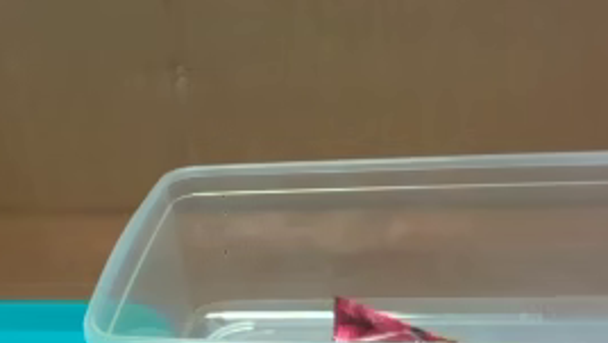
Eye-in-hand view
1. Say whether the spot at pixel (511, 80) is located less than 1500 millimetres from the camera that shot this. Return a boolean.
true
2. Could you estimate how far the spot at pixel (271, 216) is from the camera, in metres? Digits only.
0.437
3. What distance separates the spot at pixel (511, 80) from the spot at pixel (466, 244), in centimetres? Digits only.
19.1
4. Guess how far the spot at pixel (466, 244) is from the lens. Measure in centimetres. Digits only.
44.2
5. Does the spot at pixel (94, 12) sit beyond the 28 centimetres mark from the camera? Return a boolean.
true
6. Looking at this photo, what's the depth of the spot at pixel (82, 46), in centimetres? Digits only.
59.4
